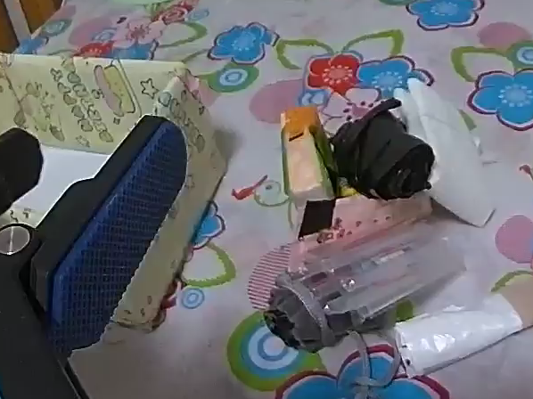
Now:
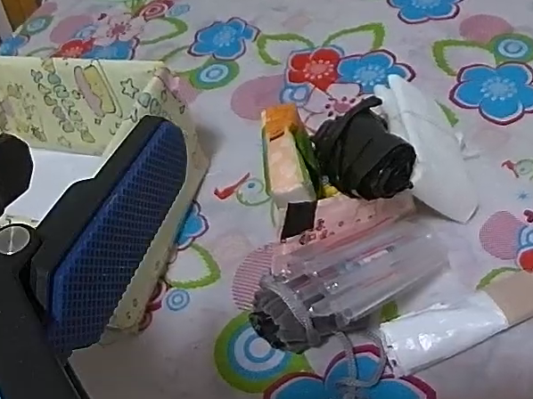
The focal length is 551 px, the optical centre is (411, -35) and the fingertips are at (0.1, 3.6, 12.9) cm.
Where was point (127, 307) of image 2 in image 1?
[139, 304]
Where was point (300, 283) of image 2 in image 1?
[317, 281]
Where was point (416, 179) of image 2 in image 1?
[434, 181]
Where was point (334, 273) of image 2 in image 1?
[351, 272]
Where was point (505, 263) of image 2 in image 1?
[521, 266]
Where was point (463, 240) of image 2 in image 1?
[479, 242]
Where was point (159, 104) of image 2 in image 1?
[179, 104]
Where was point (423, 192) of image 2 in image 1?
[441, 194]
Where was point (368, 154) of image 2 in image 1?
[387, 155]
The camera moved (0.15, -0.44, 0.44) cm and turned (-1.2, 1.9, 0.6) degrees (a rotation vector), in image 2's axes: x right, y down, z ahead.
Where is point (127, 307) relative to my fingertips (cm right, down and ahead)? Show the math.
In image 1: (139, 304)
Lens distortion: too large to triangulate
Depth: about 23.6 cm
Right of the camera: about -16.1 cm
Down from the camera: about 19.4 cm
From the fingertips = (right, down, depth) - fingertips = (-16.1, 19.4, 23.6) - (0.1, 3.6, 12.9) = (-16.2, 15.8, 10.7) cm
Between the fingers? no
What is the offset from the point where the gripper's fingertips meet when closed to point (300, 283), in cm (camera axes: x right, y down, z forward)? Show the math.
In image 1: (317, 281)
Lens distortion: too large to triangulate
Depth: about 22.7 cm
Right of the camera: about -5.3 cm
Down from the camera: about 15.1 cm
From the fingertips = (right, down, depth) - fingertips = (-5.3, 15.1, 22.7) - (0.1, 3.6, 12.9) = (-5.4, 11.5, 9.8) cm
Between the fingers? no
